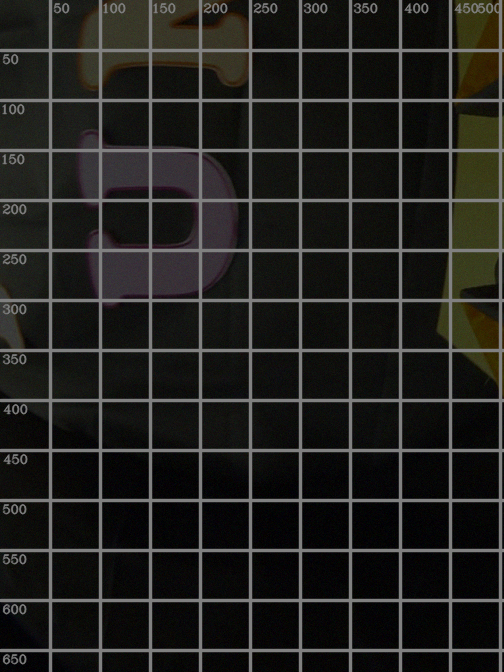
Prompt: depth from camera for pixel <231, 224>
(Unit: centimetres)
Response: Maybe 55.7 cm.

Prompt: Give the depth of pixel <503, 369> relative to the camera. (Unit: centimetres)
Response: Pixel <503, 369> sits about 9.6 cm away.

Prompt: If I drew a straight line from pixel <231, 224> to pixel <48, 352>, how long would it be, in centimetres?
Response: 57.5 cm

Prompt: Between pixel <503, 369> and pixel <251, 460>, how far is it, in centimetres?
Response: Best guess: 73.4 cm.

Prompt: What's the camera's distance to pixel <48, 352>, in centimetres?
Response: That's 73.3 cm.

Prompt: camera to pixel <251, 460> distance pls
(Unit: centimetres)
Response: Looks like 77.7 cm.

